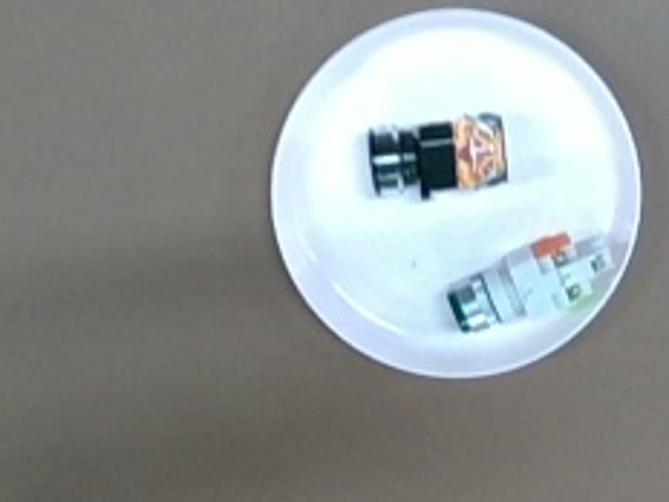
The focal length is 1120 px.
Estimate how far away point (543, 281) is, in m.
0.55
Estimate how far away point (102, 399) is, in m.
0.59
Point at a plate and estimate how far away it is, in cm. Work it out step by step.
Pixel: (376, 261)
Edges: (272, 193), (638, 193)
Span in the image = 638 - 272 = 366 px
Physical span: about 18.4 cm
Depth = focal length * physical span / span in the image = 1120 * 18.4 / 366 = 56.3 cm
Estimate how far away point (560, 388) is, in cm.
59.0
